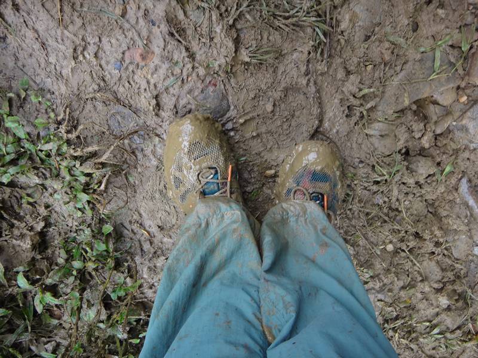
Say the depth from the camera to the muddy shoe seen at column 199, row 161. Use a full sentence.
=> The camera sees the muddy shoe seen at column 199, row 161 at a depth of 695 millimeters.
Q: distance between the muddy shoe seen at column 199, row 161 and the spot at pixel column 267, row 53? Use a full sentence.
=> A straight line from the muddy shoe seen at column 199, row 161 to the spot at pixel column 267, row 53 would be 203 millimeters long.
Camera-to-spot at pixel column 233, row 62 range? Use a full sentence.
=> The distance between the lens and the spot at pixel column 233, row 62 is 668 millimeters.
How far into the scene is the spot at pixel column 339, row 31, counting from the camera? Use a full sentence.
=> The picture puts the spot at pixel column 339, row 31 at a depth of 671 millimeters.
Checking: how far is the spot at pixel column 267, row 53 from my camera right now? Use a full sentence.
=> The distance between the lens and the spot at pixel column 267, row 53 is 670 millimeters.
